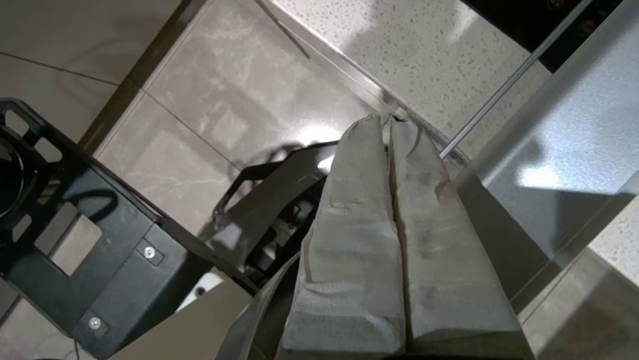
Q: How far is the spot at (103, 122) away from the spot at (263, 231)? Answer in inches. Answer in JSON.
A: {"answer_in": 23.1}
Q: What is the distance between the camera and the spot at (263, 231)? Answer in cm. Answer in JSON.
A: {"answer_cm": 99.4}
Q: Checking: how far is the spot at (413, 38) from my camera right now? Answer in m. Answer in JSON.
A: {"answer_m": 0.386}
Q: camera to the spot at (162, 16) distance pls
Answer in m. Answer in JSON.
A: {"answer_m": 1.185}
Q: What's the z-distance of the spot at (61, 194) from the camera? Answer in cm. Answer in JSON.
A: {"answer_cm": 45.9}
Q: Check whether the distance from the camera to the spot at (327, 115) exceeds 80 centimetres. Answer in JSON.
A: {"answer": true}
